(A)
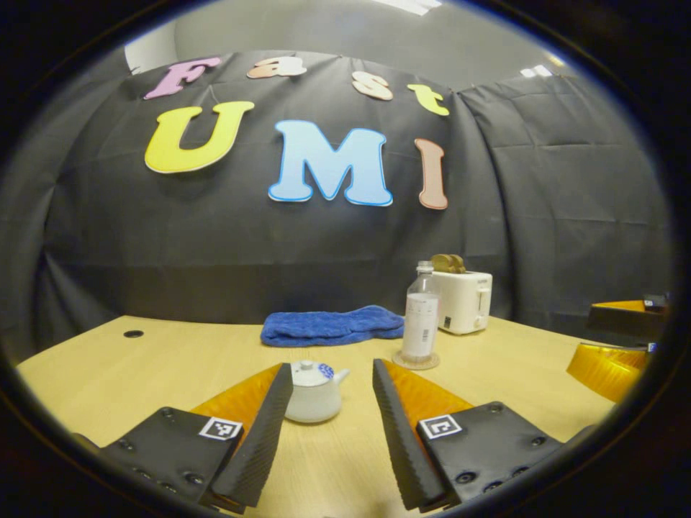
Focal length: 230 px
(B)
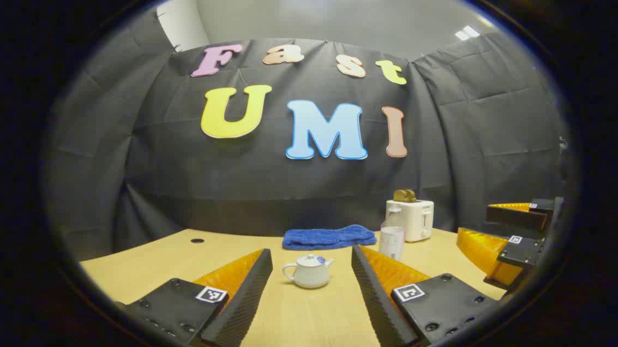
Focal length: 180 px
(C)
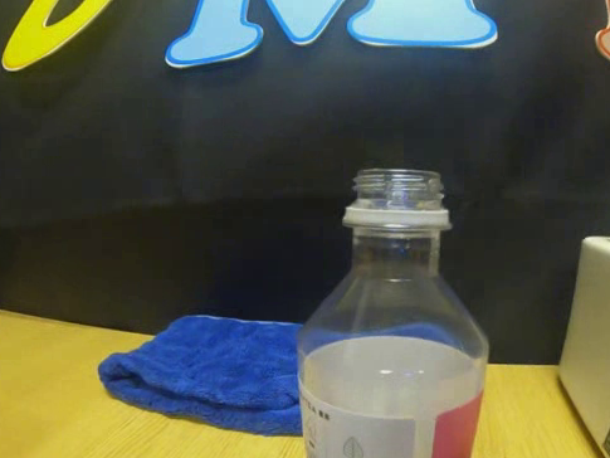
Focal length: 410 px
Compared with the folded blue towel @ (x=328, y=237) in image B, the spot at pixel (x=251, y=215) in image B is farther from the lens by 4 inches.
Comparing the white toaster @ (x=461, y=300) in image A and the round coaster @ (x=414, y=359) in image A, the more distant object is the white toaster.
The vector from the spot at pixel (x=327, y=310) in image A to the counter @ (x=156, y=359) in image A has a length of 19 inches.
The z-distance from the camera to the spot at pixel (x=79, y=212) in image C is 19 inches.
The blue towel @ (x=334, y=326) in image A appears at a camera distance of 20 inches.
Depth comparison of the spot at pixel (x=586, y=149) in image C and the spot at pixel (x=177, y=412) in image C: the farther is the spot at pixel (x=586, y=149) in image C.
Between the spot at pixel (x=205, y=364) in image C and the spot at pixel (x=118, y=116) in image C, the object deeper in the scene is the spot at pixel (x=118, y=116) in image C.
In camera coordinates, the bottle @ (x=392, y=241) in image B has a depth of 13 inches.
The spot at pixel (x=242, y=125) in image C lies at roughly 16 inches from the camera.
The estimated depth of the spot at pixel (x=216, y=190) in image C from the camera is 16 inches.
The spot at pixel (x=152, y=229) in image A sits 19 inches from the camera.
